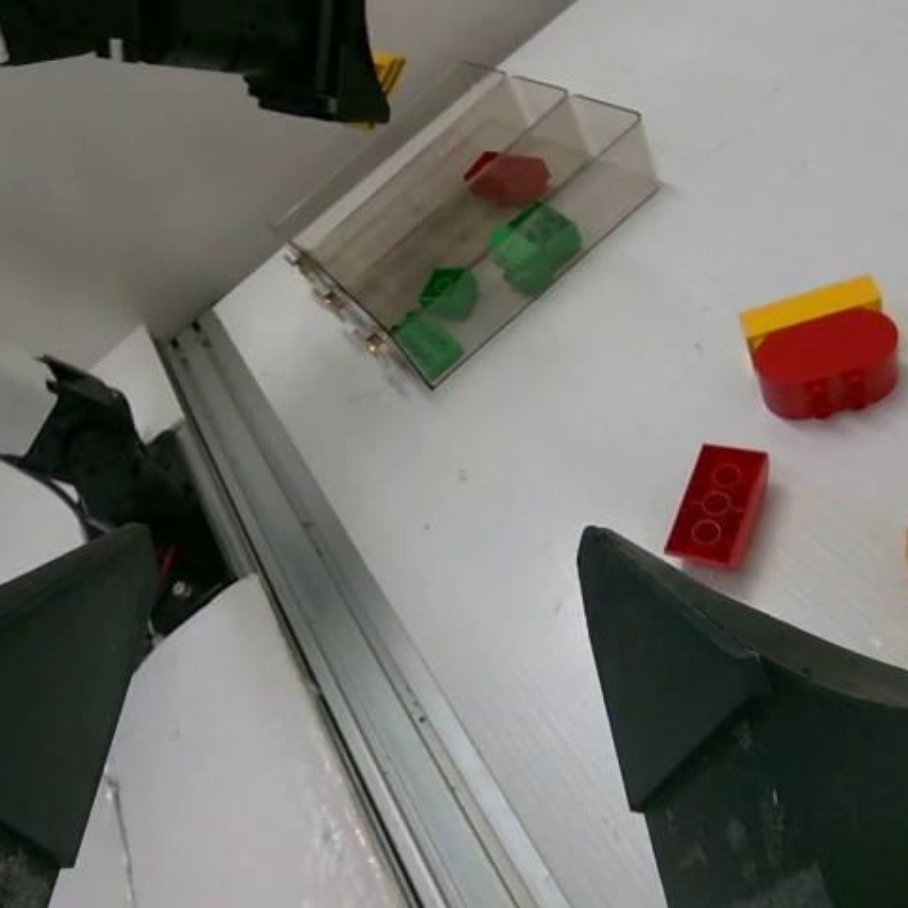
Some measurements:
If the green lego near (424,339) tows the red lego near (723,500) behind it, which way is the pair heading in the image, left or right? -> Left.
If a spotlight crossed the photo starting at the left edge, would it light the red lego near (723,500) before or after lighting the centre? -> After.
